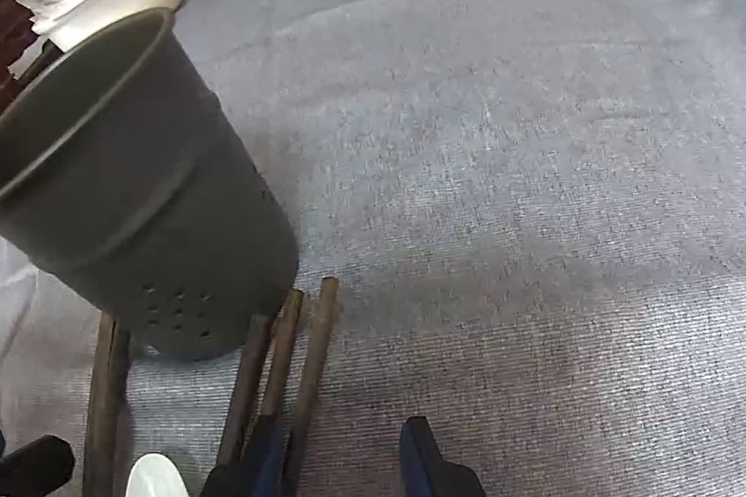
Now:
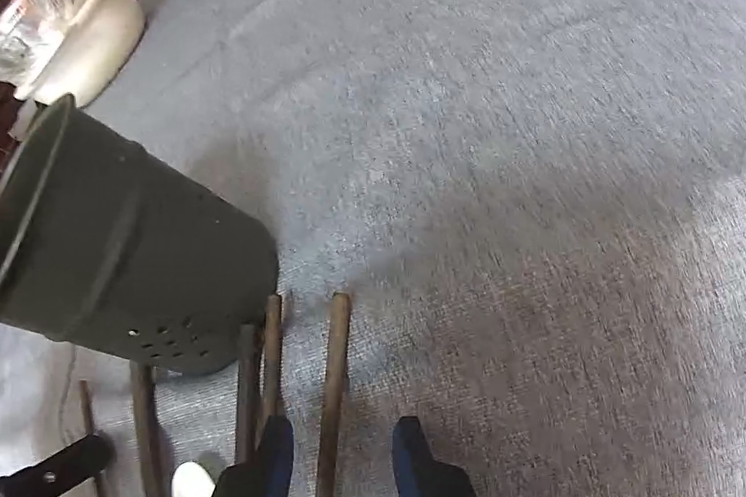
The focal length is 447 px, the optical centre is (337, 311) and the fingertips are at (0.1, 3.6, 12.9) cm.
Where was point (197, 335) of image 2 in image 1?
[205, 312]
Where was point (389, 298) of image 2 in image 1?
[427, 320]
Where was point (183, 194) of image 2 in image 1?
[237, 161]
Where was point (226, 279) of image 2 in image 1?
[250, 261]
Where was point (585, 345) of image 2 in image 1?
[604, 399]
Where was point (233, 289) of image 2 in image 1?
[254, 274]
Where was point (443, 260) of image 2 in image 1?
[486, 296]
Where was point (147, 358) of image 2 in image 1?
[140, 324]
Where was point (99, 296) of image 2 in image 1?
[132, 234]
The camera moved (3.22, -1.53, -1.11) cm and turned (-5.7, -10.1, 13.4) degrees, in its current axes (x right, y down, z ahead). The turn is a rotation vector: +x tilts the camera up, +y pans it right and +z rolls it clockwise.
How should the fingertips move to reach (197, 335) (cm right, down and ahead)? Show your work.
In image 1: (205, 312)
Lens distortion: small
Corrected for the turn = (205, 312) rotated by (5.7, 10.1, -13.4) degrees = (285, 289)
Parallax in x = 285 - 197 = 88 px
Pixels from centre = 285 - 337 = -52 px
Depth = (focal length * move right - pixels from centre * move ahead) / parallax = (447 * 3.22 - (-52) * (-1.11)) / 88 = (1439.34 - 57.72) / 88 = 1381.62 / 88 = 15.7 cm
Right of the camera ~ -5.1 cm
Down from the camera ~ 0.9 cm
Offset = (right, down, depth) - fingertips = (-5.1, 0.9, 15.7) - (0.1, 3.6, 12.9) = (-5.2, -2.7, 2.8) cm
If I closed now, would that point be between the fingertips? no
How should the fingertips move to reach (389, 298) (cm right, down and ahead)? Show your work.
In image 1: (427, 320)
Lens distortion: small
Corrected for the turn = (427, 320) rotated by (5.7, 10.1, -13.4) degrees = (507, 243)
Parallax in x = 507 - 389 = 118 px
Pixels from centre = 507 - 337 = 170 px
Depth = (focal length * move right - pixels from centre * move ahead) / parallax = (447 * 3.22 - 170 * (-1.11)) / 118 = (1439.34 - (-188.7)) / 118 = 1628.04 / 118 = 13.8 cm
Right of the camera = (x - centre x) * depth / focal length = (389 - 337) * 13.8 / 447 = 1.6 cm
Down from the camera = (y - centre y) * depth / focal length = (298 - 311) * 13.8 / 447 = -0.4 cm
Offset = (right, down, depth) - fingertips = (1.6, -0.4, 13.8) - (0.1, 3.6, 12.9) = (1.5, -4.0, 0.9) cm
If I closed now, would that point be between the fingertips? no
